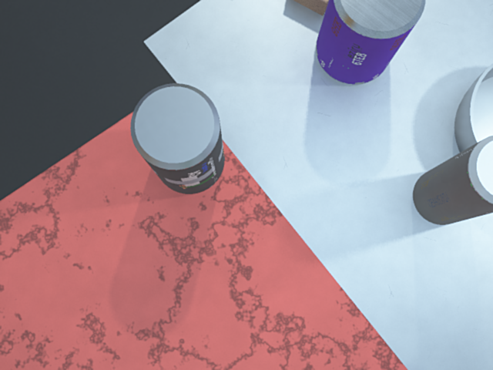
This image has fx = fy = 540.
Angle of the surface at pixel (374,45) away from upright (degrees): 0°
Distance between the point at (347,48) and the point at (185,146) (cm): 17 cm
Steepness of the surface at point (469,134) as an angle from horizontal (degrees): 88°
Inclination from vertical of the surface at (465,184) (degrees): 0°
